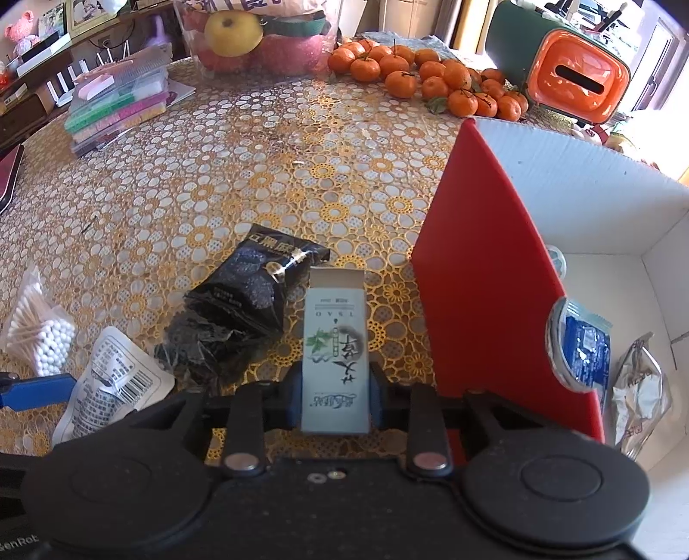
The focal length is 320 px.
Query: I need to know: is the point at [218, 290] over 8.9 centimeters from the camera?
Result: yep
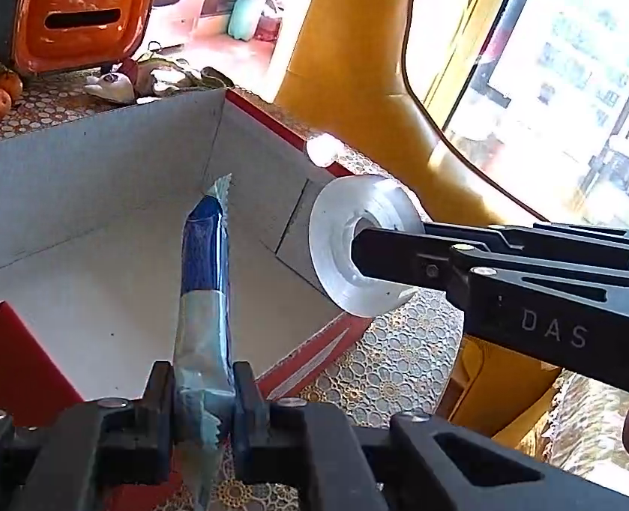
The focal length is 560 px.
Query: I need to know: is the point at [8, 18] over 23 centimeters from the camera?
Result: yep
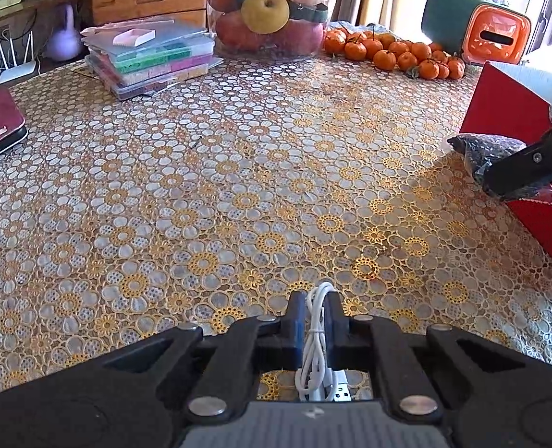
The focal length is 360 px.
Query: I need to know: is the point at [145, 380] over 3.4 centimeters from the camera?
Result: yep
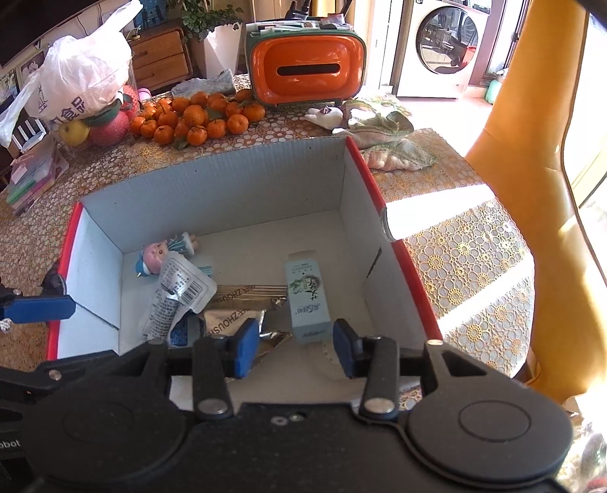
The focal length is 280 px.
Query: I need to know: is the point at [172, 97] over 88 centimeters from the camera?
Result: nope
